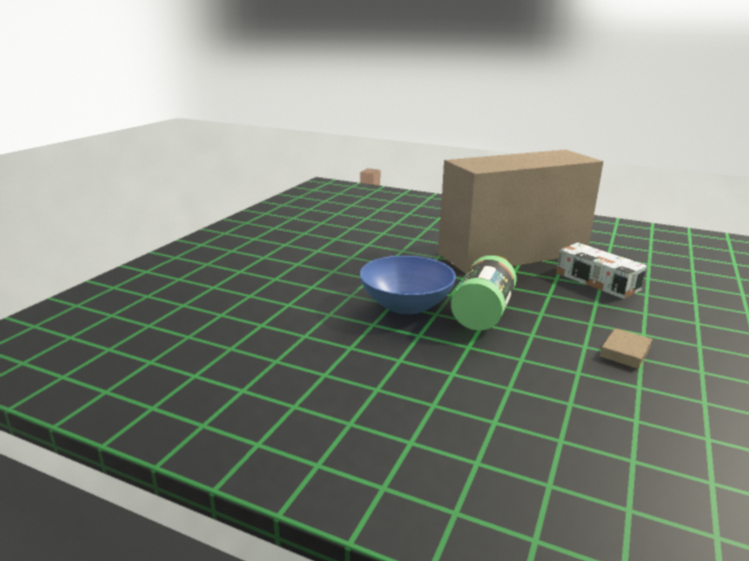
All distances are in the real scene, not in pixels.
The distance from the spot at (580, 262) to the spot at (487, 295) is 21.7 cm.
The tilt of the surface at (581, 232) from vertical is 0 degrees.
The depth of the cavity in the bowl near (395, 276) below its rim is 4.0 cm.
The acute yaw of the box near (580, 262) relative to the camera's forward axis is 39 degrees.
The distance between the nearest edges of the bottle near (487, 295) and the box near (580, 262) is 9.8 cm.
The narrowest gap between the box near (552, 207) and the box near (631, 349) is 22.1 cm.
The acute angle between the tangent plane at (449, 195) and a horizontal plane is 90 degrees.
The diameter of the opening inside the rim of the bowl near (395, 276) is 11.6 cm.
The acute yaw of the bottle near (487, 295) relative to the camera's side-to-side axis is 68 degrees.
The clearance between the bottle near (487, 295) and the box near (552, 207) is 4.1 cm.
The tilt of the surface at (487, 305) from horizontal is 90 degrees.
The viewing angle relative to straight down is 65 degrees.
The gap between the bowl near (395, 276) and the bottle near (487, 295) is 0.7 cm.
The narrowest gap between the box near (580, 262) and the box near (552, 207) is 3.2 cm.
